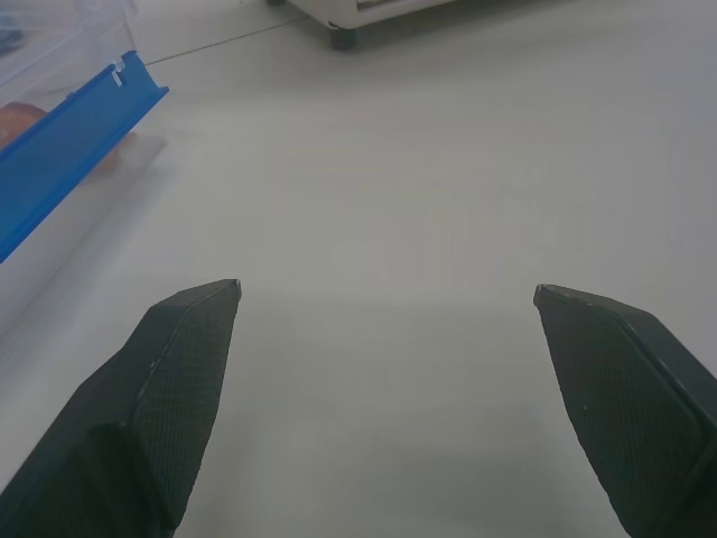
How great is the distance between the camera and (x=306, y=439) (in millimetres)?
108

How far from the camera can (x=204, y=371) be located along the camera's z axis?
78 mm

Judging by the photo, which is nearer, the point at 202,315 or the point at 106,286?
the point at 202,315

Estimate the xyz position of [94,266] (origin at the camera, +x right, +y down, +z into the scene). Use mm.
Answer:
(-103, -2, 171)

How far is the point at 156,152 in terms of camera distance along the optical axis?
8.95 inches

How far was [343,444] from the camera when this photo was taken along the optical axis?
0.355ft

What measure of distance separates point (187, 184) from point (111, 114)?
42 mm

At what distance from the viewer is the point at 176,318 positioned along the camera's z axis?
0.07 meters

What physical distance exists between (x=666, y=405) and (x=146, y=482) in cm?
7.3

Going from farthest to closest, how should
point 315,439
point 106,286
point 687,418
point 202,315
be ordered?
point 106,286 → point 315,439 → point 202,315 → point 687,418

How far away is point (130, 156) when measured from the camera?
0.23 meters

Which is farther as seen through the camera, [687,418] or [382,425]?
[382,425]

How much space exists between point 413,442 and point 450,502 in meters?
0.02

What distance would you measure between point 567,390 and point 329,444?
0.06 meters

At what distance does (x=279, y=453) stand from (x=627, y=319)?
0.259 feet

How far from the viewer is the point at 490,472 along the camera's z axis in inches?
3.74

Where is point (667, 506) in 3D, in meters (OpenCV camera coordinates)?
(0.043, 0.033, 0.061)

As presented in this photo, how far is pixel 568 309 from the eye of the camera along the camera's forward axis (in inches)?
3.39

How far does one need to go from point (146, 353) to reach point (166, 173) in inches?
6.77

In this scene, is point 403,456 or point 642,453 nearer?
point 642,453

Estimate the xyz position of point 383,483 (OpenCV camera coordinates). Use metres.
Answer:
(0.006, 0.049, 0.101)

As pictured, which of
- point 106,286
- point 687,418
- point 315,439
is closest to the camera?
point 687,418

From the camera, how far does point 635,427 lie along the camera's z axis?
0.218ft
